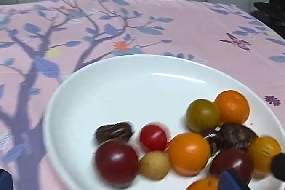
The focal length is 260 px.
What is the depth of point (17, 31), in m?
0.429
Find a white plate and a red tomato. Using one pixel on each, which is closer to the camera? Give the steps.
White plate: pixel (102, 93), depth ≈ 30.6 cm
Red tomato: pixel (153, 138), depth ≈ 22.8 cm
Compare the depths: 22.8 < 30.6
Closer: red tomato
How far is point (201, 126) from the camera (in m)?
0.256
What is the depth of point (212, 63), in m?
0.410
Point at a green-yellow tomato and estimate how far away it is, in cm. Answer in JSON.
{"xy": [201, 114], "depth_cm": 25.6}
